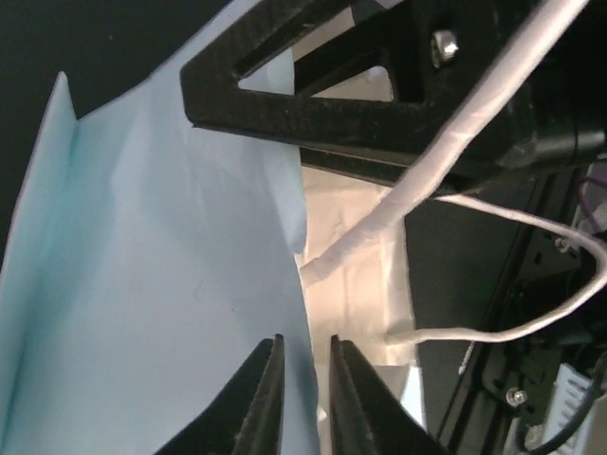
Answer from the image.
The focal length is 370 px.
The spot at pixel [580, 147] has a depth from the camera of 7 cm.
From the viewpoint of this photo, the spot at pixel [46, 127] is 30 cm away.
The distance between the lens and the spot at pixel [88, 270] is 26 cm.
